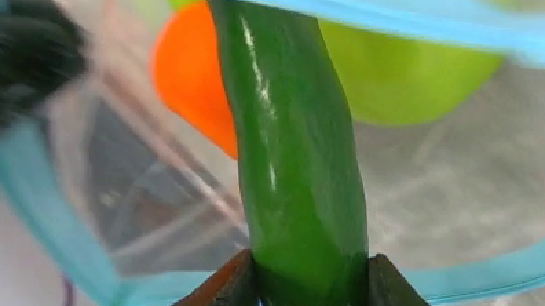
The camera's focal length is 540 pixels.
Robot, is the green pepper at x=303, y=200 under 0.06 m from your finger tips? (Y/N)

Y

